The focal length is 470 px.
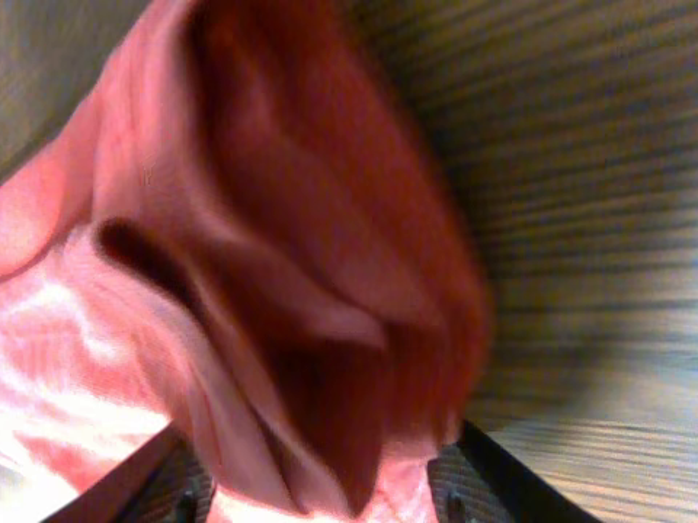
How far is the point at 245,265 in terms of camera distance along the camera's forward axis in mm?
78

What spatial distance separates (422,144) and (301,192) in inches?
0.78

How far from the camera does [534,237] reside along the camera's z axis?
0.07 meters

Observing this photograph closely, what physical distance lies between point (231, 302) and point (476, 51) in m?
0.05

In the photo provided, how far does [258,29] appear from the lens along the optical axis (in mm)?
68

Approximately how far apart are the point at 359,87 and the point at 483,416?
0.07 meters

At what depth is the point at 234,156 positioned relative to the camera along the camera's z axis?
0.07 meters

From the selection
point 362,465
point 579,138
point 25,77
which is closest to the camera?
point 579,138

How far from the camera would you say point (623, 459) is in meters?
0.08

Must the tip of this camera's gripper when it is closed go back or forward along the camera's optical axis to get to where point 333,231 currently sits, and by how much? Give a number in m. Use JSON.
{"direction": "back", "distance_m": 0.019}

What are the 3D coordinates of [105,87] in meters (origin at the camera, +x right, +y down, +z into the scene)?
(-0.050, -0.036, 0.094)

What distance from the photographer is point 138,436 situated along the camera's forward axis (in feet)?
0.59

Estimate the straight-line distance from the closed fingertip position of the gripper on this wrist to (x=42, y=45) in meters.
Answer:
0.11

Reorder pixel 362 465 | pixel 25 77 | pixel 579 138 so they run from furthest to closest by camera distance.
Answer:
pixel 25 77
pixel 362 465
pixel 579 138

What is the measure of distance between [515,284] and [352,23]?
0.153 ft

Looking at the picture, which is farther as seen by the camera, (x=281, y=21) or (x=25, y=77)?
(x=25, y=77)

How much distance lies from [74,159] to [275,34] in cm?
7.4

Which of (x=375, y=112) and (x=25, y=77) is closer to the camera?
(x=375, y=112)

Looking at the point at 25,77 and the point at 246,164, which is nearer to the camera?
the point at 246,164

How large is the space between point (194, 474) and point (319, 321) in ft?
0.11

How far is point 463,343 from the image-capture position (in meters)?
0.08

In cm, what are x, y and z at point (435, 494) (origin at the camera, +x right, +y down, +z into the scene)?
(1.7, 4.6, 9.3)

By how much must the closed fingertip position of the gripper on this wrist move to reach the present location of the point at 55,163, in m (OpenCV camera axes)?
(-0.072, -0.061, 0.026)

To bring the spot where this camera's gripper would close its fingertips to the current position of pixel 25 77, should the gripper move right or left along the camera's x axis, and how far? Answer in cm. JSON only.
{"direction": "left", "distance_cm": 7.6}

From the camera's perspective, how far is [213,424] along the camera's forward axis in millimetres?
85

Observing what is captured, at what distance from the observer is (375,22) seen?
0.220 feet

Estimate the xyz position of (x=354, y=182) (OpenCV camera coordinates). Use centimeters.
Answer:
(0.1, -1.2, 7.3)
